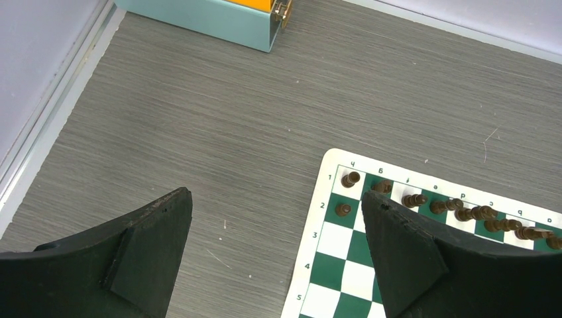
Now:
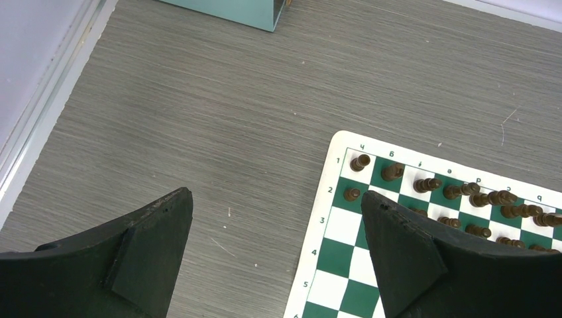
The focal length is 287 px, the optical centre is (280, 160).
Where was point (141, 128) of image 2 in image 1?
[141, 143]
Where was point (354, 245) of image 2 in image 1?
[345, 259]
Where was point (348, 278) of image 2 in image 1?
[340, 291]
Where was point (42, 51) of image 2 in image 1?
[46, 66]
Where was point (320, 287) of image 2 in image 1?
[313, 300]
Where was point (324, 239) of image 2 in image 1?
[317, 253]
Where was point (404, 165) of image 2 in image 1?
[393, 181]
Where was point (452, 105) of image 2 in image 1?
[437, 123]
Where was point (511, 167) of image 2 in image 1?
[493, 183]
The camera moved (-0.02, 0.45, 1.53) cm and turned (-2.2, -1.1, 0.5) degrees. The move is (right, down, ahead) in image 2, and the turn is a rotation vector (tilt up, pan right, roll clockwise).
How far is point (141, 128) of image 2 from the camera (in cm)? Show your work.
In image 1: (141, 143)
Lens distortion: small
Without the rotation = (141, 143) rotated by (2.2, 1.1, -0.5) degrees = (147, 133)
Parallax in x = 147 - 141 = 6 px, too small to triangulate
Depth ≈ 35.2 cm
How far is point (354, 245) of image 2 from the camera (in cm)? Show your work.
In image 1: (345, 259)
Lens distortion: small
Without the rotation = (345, 259) rotated by (2.2, 1.1, -0.5) degrees = (351, 247)
Parallax in x = 351 - 354 = -3 px, too small to triangulate
Depth ≈ 32.7 cm
